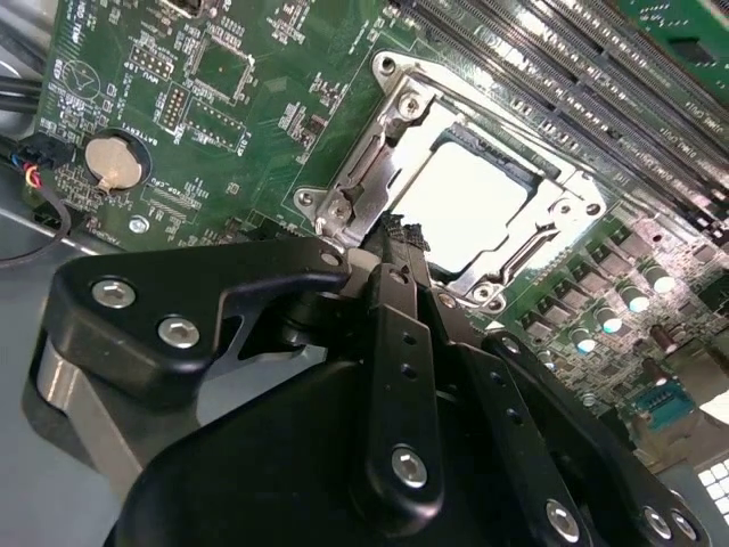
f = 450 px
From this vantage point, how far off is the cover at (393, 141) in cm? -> 15.6 centimetres
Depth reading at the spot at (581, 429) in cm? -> 9.5 centimetres
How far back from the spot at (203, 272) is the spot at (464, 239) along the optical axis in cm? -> 8.8 centimetres
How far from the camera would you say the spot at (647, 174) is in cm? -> 16.1 centimetres
